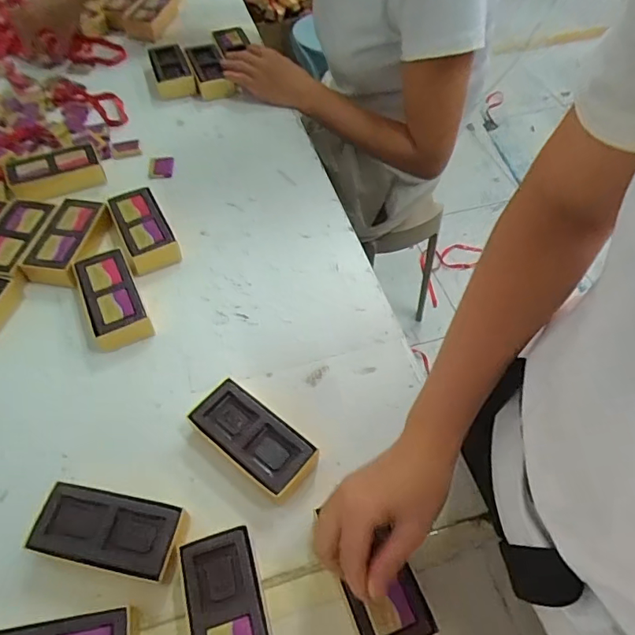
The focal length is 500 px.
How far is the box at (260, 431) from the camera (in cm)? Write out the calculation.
Edges: (206, 396), (302, 480)
Real size ~ 11.6 cm
Size in the image = sqrt((302 - 206)**2 + (480 - 396)**2) = 128 px
Depth = focal length * real size / size in the image = 500 * 11.6 / 128 = 45.3 cm
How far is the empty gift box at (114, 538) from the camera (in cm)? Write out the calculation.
Edges: (38, 514), (174, 546)
Real size ~ 11.5 cm
Size in the image = sqrt((174 - 38)**2 + (546 - 514)**2) = 140 px
Depth = focal length * real size / size in the image = 500 * 11.5 / 140 = 41.1 cm
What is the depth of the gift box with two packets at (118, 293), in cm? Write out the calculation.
Edges: (92, 256), (126, 346)
Real size ~ 10.5 cm
Size in the image = sqrt((126 - 92)**2 + (346 - 256)**2) = 96 px
Depth = focal length * real size / size in the image = 500 * 10.5 / 96 = 54.7 cm
